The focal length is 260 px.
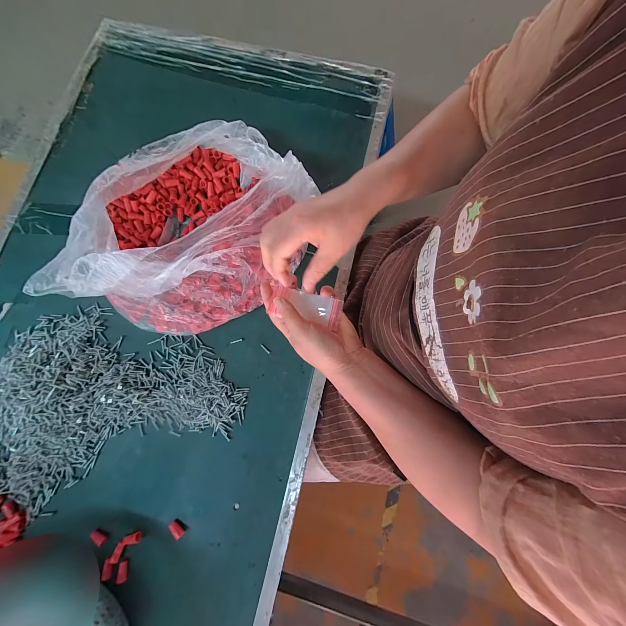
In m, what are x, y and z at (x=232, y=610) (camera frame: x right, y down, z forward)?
(-0.107, 0.397, 0.351)

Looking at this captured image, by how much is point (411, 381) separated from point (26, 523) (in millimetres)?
562

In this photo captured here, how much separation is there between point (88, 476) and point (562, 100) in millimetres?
643

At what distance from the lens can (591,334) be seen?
120 millimetres

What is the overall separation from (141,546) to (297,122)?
0.723 meters

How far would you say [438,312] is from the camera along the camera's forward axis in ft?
0.766

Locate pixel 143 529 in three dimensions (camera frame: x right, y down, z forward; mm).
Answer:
(-240, 306, 373)

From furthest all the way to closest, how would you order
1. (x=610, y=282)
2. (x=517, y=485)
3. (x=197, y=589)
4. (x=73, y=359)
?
1. (x=73, y=359)
2. (x=197, y=589)
3. (x=517, y=485)
4. (x=610, y=282)

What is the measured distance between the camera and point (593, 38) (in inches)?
6.07

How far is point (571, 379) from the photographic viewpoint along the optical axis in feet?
0.452

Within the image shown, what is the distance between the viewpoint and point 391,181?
27.7 centimetres

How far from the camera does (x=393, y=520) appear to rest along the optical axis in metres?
1.025

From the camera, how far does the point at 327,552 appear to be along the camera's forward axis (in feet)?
3.186

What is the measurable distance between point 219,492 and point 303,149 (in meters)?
0.583

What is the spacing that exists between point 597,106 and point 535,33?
131 mm

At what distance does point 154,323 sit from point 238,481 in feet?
0.881

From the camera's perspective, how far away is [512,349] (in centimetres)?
15.2

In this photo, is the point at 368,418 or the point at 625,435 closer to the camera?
the point at 625,435

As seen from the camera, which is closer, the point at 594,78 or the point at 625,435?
the point at 625,435

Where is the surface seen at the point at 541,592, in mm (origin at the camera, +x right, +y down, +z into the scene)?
(161, 197, 185)

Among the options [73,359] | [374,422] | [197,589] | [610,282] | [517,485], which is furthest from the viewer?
[73,359]

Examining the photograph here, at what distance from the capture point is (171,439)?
394 mm

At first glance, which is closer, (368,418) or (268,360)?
(368,418)
